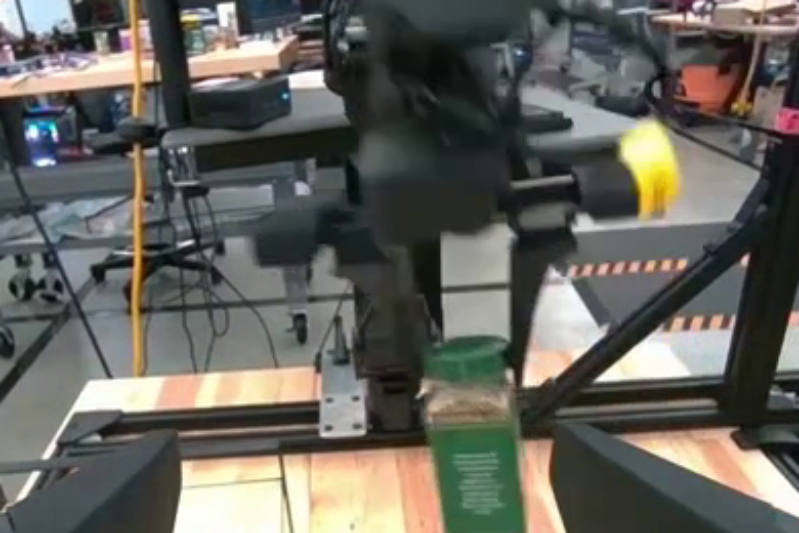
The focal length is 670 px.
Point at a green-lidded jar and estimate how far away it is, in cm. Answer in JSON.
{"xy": [470, 406], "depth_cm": 32.5}
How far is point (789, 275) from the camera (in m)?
0.63
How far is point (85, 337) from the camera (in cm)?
270.7
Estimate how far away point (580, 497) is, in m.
0.10
